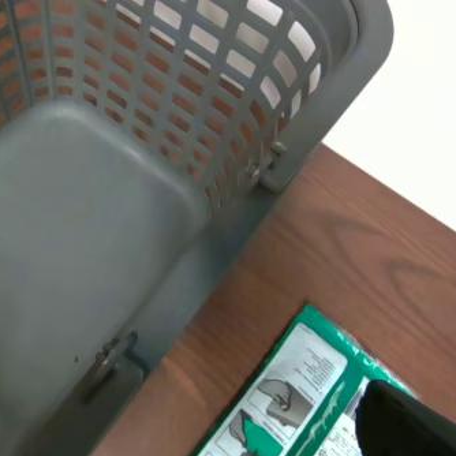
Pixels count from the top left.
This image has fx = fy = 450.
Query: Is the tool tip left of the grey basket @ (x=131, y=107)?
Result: no
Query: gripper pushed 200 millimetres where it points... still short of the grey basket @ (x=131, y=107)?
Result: yes
